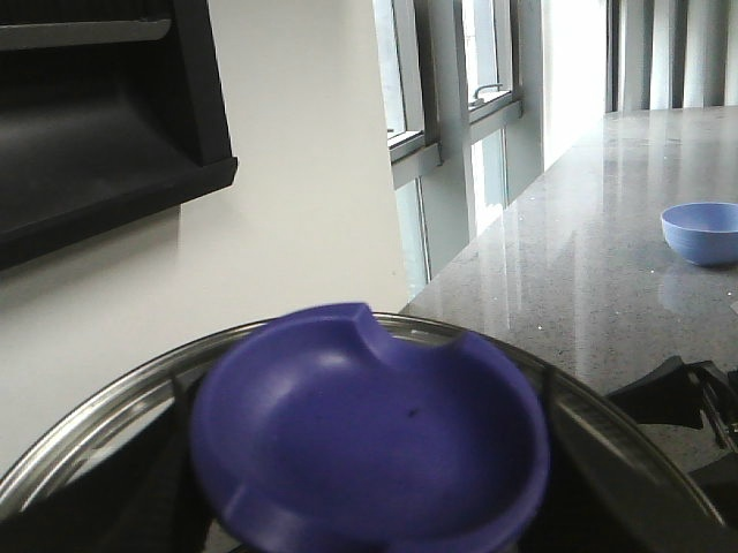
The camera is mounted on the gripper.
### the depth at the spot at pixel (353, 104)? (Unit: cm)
About 72.1 centimetres.

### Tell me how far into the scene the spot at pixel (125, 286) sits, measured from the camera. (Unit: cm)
About 46.6 centimetres.

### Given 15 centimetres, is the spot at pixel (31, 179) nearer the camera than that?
No.

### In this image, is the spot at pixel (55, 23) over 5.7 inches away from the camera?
Yes.

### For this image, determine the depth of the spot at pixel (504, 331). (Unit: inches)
About 30.9 inches.

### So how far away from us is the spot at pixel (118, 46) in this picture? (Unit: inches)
About 16.5 inches.

